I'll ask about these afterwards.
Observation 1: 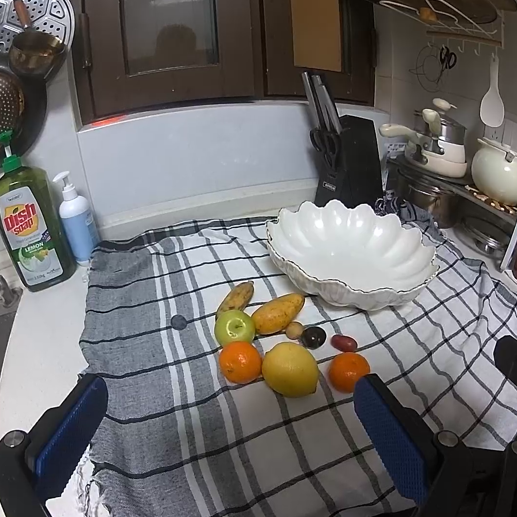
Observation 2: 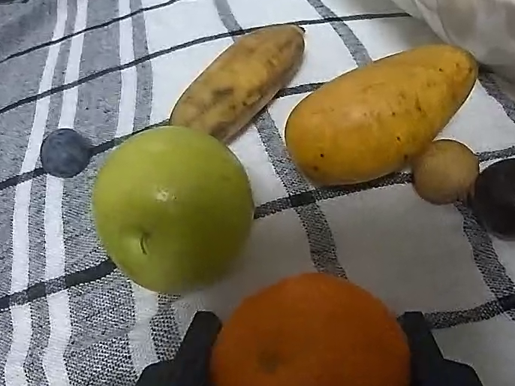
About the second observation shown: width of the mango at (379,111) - 36 mm
